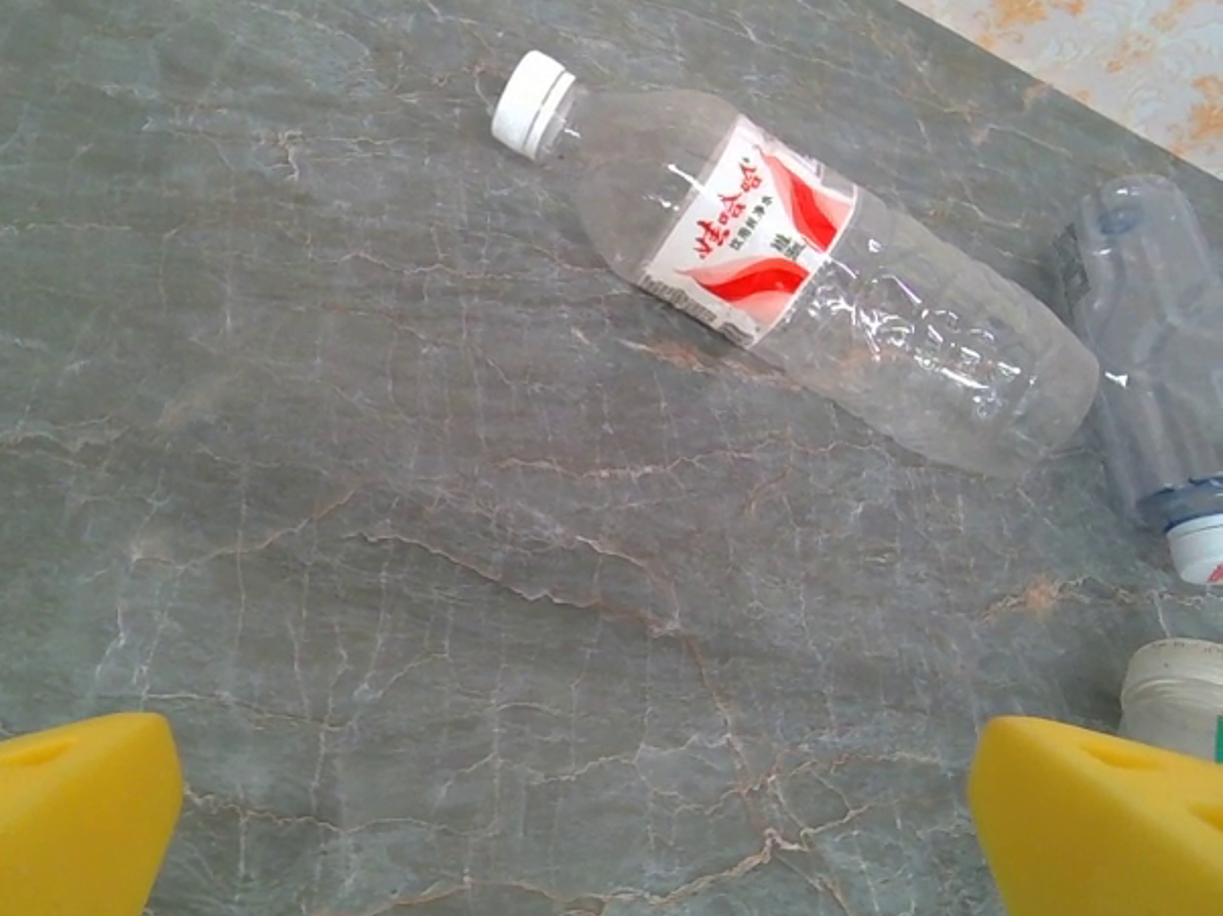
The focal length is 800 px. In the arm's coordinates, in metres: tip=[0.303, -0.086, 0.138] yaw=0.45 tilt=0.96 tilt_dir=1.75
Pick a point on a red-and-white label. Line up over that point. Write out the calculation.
Red-and-white label: at (760, 228)
Going straight down, the gripper lands at: (397, 809)
Error right in the picture ≈ 0.089 m
Error up in the picture ≈ 0.167 m
Picture right, in the arm's axes = (cos(yaw), sin(yaw)) = (cos(0.45), sin(0.45)) = (0.900, 0.435)
Picture up, in the arm's axes = (-sin(yaw), cos(yaw)) = (-0.435, 0.900)
Move = error right · picture right + error up · picture up = 0.089 · (0.900, 0.435) + 0.167 · (-0.435, 0.900) = (0.007, 0.189) m
Goal = tip + move = (0.303, -0.086) + (0.007, 0.189) = (0.310, 0.103) m
Distance to move = √(0.007² + 0.189²) = 0.189 m
Lined up before moving (within 0.02 m)? 0.189 ≥ 0.02, so no
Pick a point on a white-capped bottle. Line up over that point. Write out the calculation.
White-capped bottle: at (701, 212)
Going straight down, the gripper lands at: (397, 809)
Error right in the picture ≈ 0.072 m
Error up in the picture ≈ 0.172 m
Picture right, in the arm's axes = (cos(yaw), sin(yaw)) = (cos(0.45), sin(0.45)) = (0.900, 0.435)
Picture up, in the arm's axes = (-sin(yaw), cos(yaw)) = (-0.435, 0.900)
Move = error right · picture right + error up · picture up = 0.072 · (0.900, 0.435) + 0.172 · (-0.435, 0.900) = (-0.010, 0.186) m
Goal = tip + move = (0.303, -0.086) + (-0.010, 0.186) = (0.293, 0.100) m
Distance to move = √((-0.010)² + 0.186²) = 0.186 m
Lined up before moving (within 0.02 m)? 0.186 ≥ 0.02, so no
